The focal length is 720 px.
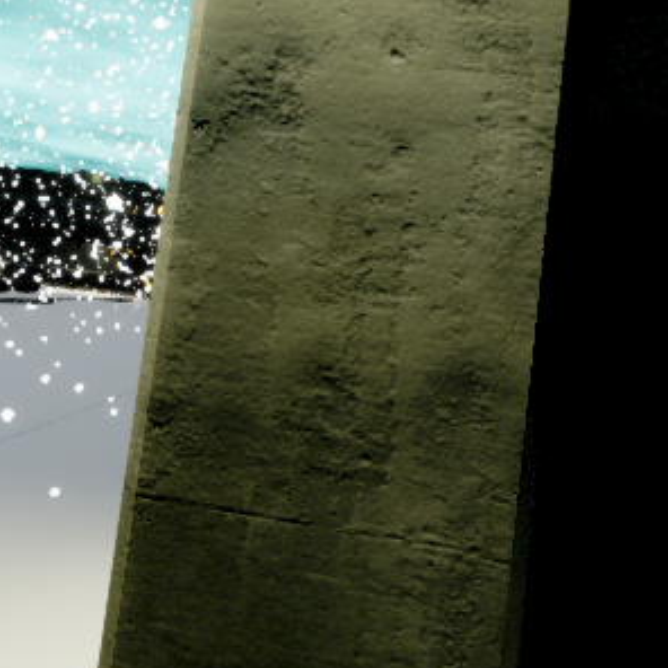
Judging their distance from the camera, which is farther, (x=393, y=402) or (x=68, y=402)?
(x=68, y=402)

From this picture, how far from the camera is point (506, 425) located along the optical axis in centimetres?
174

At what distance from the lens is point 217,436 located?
1.80m

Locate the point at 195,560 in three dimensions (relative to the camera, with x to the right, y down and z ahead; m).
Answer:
(-0.33, 0.53, 1.82)

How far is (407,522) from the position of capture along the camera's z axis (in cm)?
178

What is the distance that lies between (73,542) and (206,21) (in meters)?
7.14

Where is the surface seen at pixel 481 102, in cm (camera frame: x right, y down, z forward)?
(36, -57, 170)

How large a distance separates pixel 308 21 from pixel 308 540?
126cm

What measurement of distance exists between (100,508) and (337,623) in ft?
25.5

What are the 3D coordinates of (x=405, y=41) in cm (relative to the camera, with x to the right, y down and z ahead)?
(18, -73, 171)

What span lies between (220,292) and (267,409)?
0.31 m

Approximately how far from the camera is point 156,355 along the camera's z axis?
1.80 metres

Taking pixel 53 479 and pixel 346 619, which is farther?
pixel 53 479

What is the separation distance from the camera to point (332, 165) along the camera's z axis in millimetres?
1739

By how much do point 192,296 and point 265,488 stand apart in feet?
1.62

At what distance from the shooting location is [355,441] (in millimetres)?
1774

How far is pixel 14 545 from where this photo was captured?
7562mm

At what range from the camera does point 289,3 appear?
67.8 inches

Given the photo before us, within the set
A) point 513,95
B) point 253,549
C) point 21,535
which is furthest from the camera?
point 21,535

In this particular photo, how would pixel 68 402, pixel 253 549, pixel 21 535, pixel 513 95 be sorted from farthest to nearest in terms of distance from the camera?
1. pixel 68 402
2. pixel 21 535
3. pixel 253 549
4. pixel 513 95

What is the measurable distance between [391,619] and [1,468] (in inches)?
372

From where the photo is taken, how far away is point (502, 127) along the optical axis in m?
1.70

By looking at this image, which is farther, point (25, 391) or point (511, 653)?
point (25, 391)
